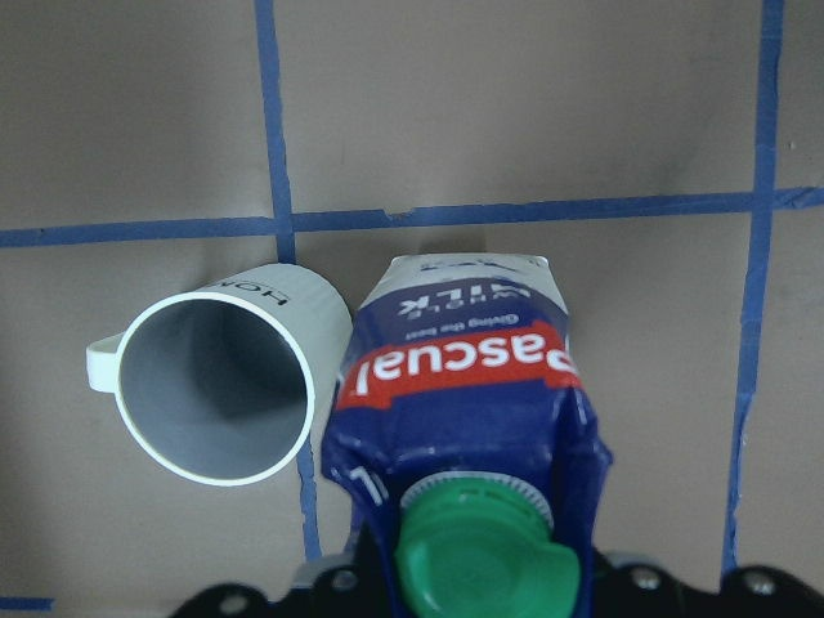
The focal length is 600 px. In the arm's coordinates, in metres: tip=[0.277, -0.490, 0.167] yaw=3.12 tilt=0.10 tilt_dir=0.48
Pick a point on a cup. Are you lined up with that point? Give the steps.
Cup: pixel (219, 372)
Going straight down, the gripper lands at: (463, 364)
Offset right in the image ≈ -0.131 m
Offset up in the image ≈ 0.001 m
Image right, in the arm's axes = (cos(yaw), sin(yaw)) = (cos(3.12), sin(3.12)) = (-1.000, 0.022)
Image up, in the arm's axes = (-sin(yaw), cos(yaw)) = (-0.022, -1.000)
Move = offset right * image right + offset up * image up = -0.131 * (-1.000, 0.022) + 0.001 * (-0.022, -1.000) = (0.131, -0.004) m
Target = tip + move = (0.277, -0.490) + (0.131, -0.004) = (0.408, -0.494) m
Distance to move = sqrt(0.131^2 + (-0.004)^2) = 0.131 m
Lined up (within 0.02 m)? 0.131 >= 0.02, so no
